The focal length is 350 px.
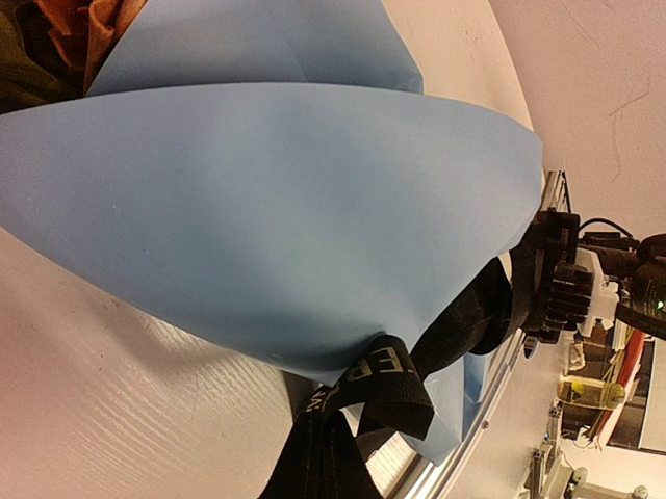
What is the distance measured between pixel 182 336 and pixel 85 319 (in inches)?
1.82

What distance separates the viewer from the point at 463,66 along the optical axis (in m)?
0.334

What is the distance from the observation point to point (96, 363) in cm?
12.5

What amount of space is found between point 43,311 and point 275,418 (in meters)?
0.136

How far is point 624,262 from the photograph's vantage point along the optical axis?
18.3 cm

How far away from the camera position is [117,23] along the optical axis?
4.31 inches

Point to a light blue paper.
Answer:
(271, 207)

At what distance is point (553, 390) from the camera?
2.115ft

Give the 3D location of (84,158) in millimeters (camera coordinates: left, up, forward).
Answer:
(78, 27, 95)

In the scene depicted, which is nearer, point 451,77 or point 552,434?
point 451,77

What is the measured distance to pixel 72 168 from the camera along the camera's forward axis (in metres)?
0.094

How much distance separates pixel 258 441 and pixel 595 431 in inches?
46.94

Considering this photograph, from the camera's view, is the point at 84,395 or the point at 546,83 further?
the point at 546,83

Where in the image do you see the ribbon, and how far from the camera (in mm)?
(400, 379), 96 mm

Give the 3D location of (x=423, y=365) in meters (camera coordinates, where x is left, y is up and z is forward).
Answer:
(-0.047, -0.058, 0.156)

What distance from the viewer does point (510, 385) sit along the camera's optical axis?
41.6 cm

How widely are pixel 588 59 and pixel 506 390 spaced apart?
20.06 inches

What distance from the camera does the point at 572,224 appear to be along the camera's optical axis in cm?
21.0

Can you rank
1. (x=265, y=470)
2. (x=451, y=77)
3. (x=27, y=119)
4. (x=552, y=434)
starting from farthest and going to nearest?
(x=552, y=434)
(x=451, y=77)
(x=265, y=470)
(x=27, y=119)
